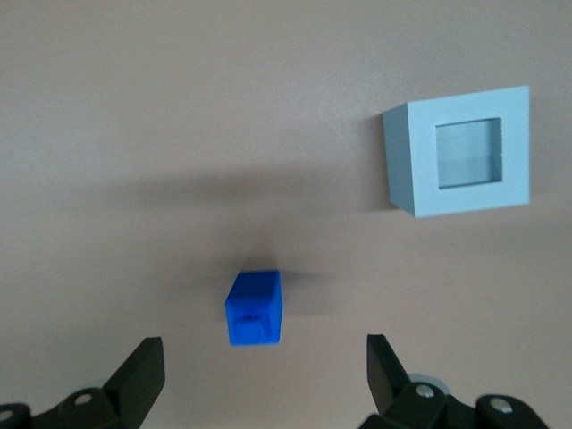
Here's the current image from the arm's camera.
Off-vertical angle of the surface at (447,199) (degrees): 89°
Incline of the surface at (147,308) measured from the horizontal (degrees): 0°
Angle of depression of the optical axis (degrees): 79°
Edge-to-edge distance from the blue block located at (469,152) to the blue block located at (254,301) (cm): 13.1 cm
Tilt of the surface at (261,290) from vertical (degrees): 0°
